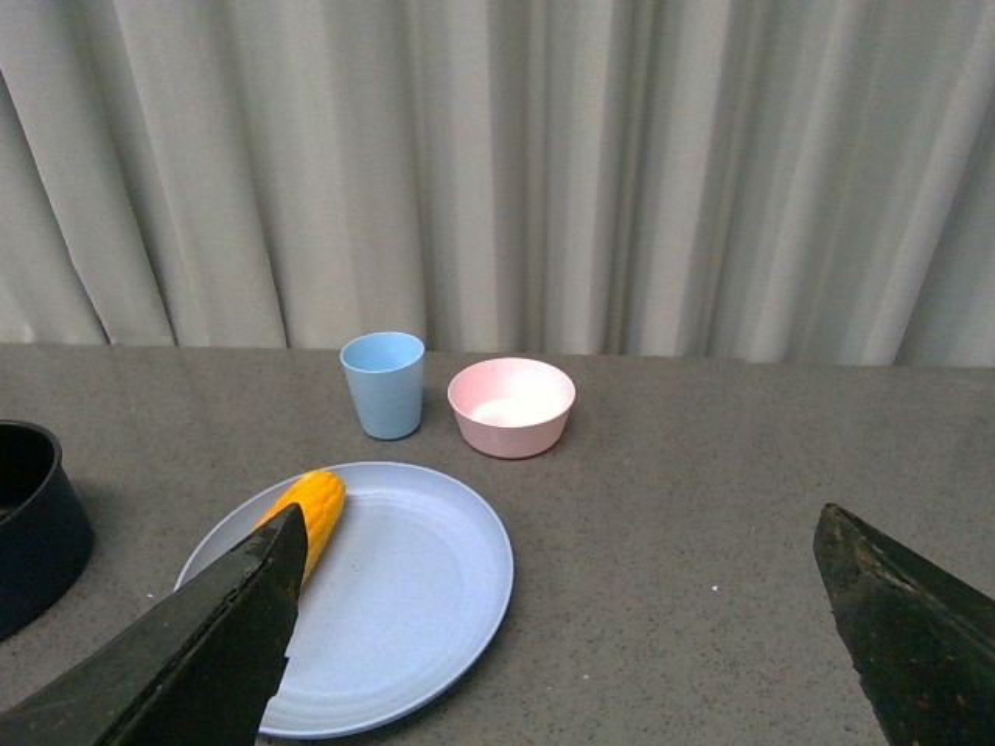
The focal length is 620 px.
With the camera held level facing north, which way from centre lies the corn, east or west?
west
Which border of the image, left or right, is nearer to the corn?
left
